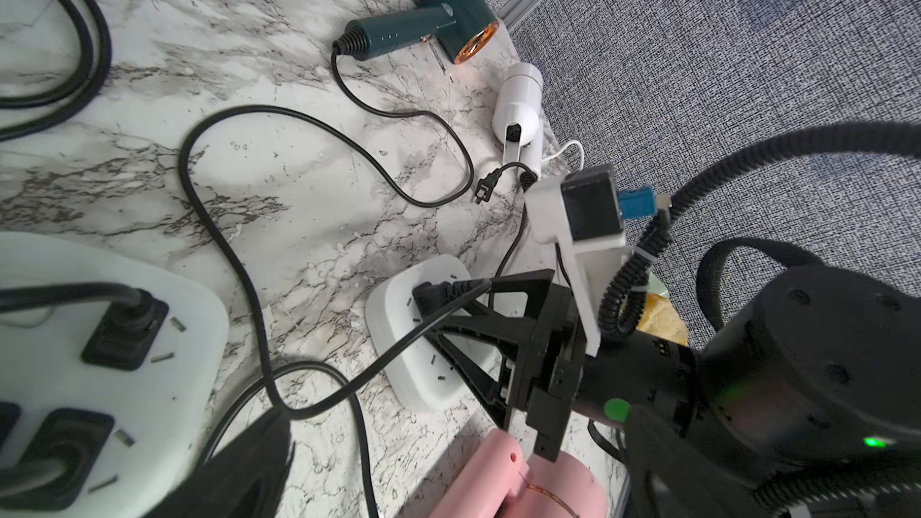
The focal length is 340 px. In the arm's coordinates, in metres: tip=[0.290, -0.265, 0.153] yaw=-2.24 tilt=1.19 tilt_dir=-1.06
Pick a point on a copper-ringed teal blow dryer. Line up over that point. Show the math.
Copper-ringed teal blow dryer: pixel (452, 13)
Going straight down, the gripper lands at: (270, 440)
Error right in the image: about 0.080 m
Error up in the image: about 0.423 m
Image right, in the arm's axes = (cos(yaw), sin(yaw)) = (cos(-2.24), sin(-2.24)) = (-0.620, -0.784)
Image up, in the arm's axes = (-sin(yaw), cos(yaw)) = (0.784, -0.620)
Move = error right * image right + error up * image up = 0.080 * (-0.620, -0.784) + 0.423 * (0.784, -0.620) = (0.282, -0.325) m
Target = tip + move = (0.290, -0.265) + (0.282, -0.325) = (0.572, -0.590) m
Length of the move = sqrt(0.282^2 + (-0.325)^2) = 0.430 m
Lined up already (within 0.02 m)? 0.430 >= 0.02, so no
